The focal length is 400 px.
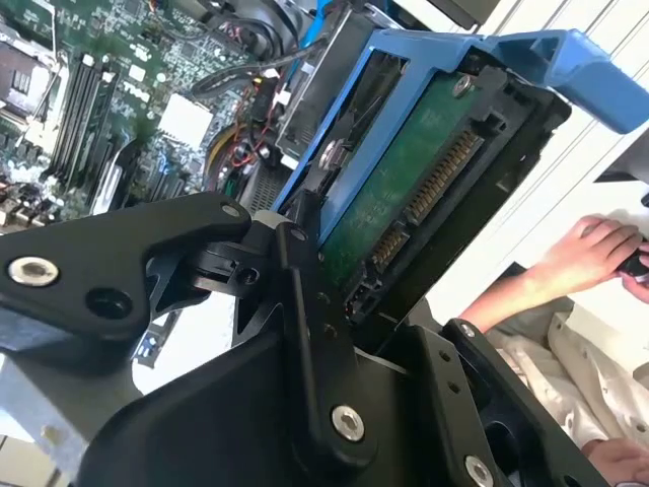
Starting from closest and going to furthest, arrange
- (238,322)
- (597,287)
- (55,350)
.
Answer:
(55,350)
(238,322)
(597,287)

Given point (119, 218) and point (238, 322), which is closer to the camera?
point (119, 218)

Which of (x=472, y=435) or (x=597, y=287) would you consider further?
(x=597, y=287)

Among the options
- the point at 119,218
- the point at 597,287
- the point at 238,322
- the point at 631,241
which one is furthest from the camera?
the point at 597,287

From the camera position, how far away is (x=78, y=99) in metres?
0.399

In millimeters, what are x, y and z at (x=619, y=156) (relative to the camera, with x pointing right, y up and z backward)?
(371, 107, -497)

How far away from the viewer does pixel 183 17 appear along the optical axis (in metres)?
0.374

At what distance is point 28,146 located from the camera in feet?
1.420

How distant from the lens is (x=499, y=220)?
1.658 ft

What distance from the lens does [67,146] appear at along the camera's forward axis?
42.5cm

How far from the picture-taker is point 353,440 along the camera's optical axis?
0.062 m

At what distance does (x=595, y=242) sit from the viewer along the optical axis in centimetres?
58.5

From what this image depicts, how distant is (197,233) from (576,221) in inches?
25.33

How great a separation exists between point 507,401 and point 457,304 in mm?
510

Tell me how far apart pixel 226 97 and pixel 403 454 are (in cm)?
40.0

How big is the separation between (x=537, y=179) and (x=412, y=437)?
1.566ft

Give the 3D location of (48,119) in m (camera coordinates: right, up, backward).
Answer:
(-0.289, 0.129, -0.418)

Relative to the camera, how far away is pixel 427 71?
0.371 ft

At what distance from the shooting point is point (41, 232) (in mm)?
71

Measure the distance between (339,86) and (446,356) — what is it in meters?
0.231

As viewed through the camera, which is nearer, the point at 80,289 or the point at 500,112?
the point at 80,289

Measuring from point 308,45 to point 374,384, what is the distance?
0.966 feet

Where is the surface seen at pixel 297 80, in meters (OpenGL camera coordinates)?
(-0.022, 0.138, -0.344)
